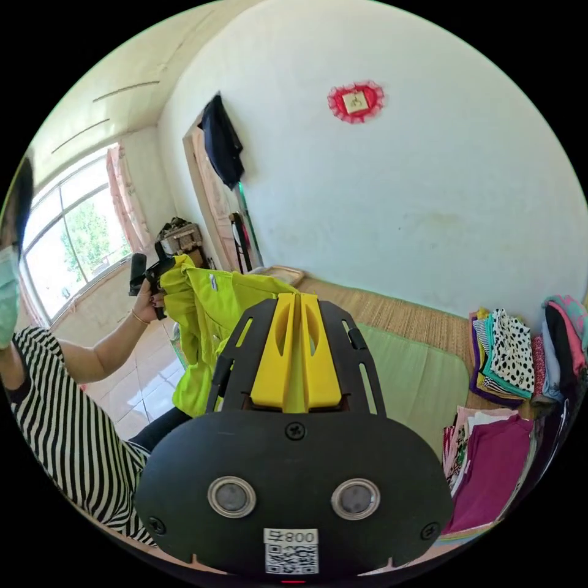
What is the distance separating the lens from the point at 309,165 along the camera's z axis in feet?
2.521

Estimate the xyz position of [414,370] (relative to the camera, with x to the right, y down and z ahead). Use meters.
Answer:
(0.477, 0.278, 0.536)

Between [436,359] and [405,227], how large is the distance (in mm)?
596

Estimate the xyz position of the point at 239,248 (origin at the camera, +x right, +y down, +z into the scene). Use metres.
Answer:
(-0.463, -0.435, 1.416)

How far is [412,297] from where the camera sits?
2.637 ft

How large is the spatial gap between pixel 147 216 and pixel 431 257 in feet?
11.125

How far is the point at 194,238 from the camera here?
1.996 metres

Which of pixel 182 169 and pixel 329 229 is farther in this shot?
pixel 182 169

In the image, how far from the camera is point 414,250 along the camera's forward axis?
2.235ft

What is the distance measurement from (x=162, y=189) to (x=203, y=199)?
120.8 centimetres

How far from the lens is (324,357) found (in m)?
0.074

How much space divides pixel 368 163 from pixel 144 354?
285.9 cm

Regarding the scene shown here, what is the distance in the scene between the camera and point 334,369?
0.069 meters

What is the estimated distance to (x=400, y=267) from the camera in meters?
0.776

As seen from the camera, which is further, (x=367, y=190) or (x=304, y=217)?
(x=304, y=217)

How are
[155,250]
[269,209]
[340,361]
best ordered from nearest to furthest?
[340,361] < [269,209] < [155,250]

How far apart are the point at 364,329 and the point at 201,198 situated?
7.157 ft

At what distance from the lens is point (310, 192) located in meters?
0.866

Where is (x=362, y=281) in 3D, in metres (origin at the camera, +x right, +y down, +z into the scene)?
(0.421, -0.104, 0.968)

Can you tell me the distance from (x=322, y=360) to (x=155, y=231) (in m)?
3.181

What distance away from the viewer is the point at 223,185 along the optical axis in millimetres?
1274

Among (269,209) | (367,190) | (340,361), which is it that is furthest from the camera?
(269,209)

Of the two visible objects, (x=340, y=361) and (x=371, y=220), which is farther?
(x=371, y=220)
